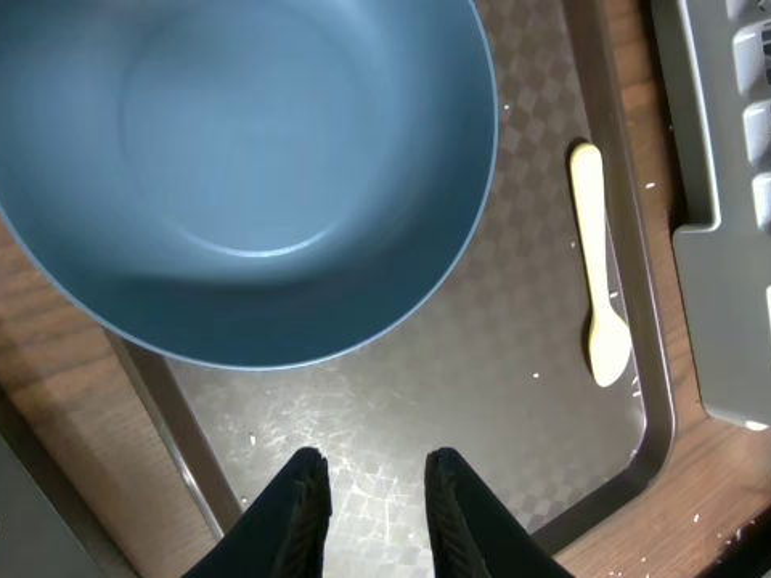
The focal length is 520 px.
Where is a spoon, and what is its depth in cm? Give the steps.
Location: (609, 329)
Endpoints: (589, 143), (613, 382)
Size in pixels = sqrt((613 - 589)^2 + (382 - 143)^2) = 240 px
Real size: about 15.8 cm
Distance from the camera = focal length * real size / size in pixels = 520 * 15.8 / 240 = 34.2 cm
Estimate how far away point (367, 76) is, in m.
0.26
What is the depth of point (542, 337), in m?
0.33
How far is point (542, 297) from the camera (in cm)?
32.2
